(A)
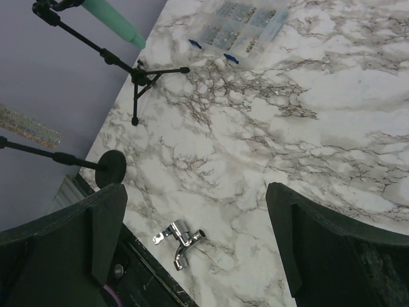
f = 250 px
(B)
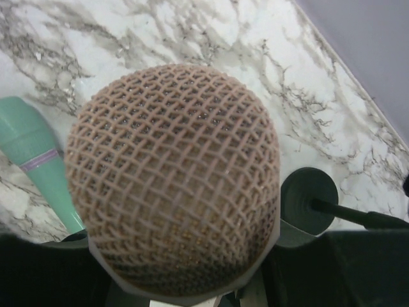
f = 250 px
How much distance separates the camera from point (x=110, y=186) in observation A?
0.130 m

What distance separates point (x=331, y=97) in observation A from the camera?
0.401 m

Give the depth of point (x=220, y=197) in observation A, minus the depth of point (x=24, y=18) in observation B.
0.200 m

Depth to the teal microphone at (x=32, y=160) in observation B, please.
0.239 m

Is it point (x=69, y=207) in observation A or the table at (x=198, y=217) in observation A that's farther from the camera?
the table at (x=198, y=217) in observation A

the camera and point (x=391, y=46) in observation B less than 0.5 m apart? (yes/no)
yes

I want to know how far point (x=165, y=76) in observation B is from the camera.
0.077 m

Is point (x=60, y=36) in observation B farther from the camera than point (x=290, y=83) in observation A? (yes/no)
no

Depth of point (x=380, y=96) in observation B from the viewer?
0.431 m

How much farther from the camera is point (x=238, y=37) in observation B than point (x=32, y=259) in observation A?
0.280 m

